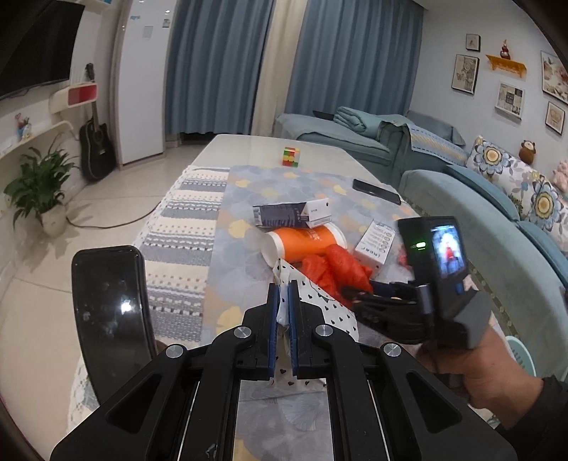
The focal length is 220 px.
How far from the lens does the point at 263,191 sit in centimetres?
51.1

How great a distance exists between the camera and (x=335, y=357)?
62 mm

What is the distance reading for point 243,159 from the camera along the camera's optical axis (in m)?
0.71

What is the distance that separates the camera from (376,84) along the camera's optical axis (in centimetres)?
187.4

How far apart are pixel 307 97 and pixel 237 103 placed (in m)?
0.72

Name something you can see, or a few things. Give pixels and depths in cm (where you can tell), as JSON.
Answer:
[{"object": "white bag", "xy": [319, 304]}, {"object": "cube", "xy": [291, 156], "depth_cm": 70.7}]

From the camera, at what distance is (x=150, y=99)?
4.371 feet

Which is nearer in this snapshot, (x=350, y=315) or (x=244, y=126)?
(x=350, y=315)

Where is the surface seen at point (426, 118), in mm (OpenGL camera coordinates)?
(1497, 1233, -1698)

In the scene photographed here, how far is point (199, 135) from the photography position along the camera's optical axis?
2154mm

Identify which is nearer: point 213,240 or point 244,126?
point 213,240

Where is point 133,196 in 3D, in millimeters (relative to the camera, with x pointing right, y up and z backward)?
(-974, 249, -1152)

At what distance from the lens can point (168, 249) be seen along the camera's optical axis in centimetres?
32.2

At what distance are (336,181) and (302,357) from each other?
0.63 metres

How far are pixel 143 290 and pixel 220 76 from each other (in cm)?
223.4

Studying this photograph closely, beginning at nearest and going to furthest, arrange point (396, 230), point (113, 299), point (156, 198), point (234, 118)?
point (113, 299) < point (396, 230) < point (156, 198) < point (234, 118)

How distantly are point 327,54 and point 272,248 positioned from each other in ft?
7.70

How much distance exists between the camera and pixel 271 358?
6.7 cm
